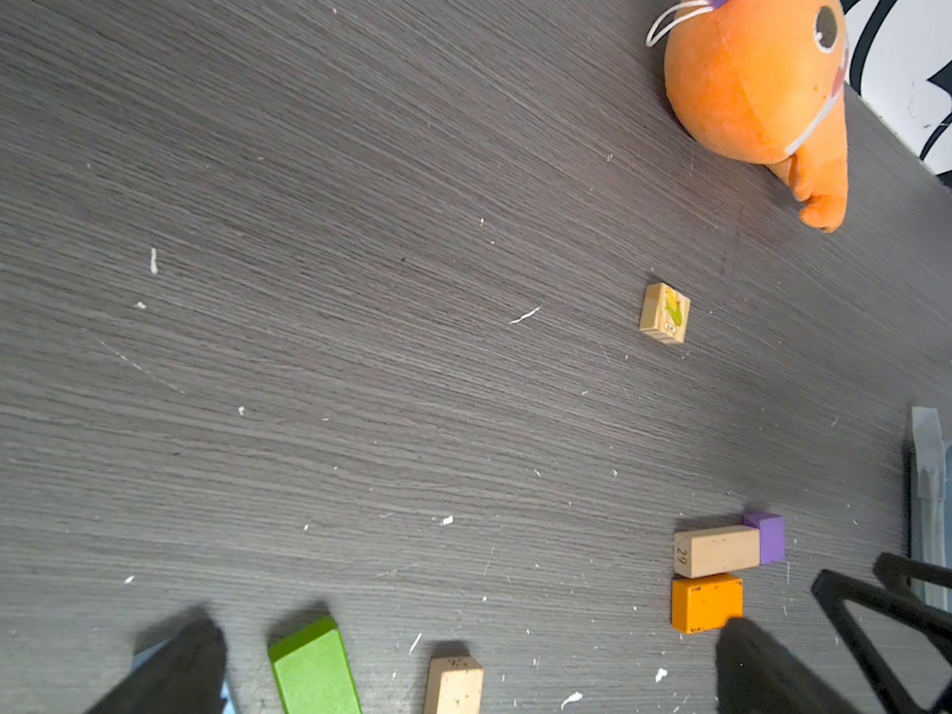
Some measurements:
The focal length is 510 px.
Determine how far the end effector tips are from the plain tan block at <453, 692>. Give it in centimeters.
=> Estimated at 18.8cm.
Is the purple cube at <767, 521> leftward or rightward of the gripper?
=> Right!
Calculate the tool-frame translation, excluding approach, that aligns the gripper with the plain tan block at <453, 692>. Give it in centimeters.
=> Shift 0.2cm to the left and 16.2cm down.
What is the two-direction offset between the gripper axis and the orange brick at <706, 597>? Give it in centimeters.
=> It's 16.7cm to the right and 19.7cm down in the gripper's frame.
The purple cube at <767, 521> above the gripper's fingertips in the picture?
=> Yes.
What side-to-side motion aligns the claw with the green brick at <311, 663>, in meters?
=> 0.063m to the left.
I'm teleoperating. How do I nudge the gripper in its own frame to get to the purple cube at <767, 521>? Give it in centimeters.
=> The TCP reaches the purple cube at <767, 521> after a tool-frame translation of 23.0cm to the right, 18.1cm down and 22.4cm forward.
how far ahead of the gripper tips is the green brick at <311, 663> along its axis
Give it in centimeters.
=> It's 8.1cm.
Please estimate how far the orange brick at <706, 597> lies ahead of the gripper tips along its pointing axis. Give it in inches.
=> About 6.9in, forward only.
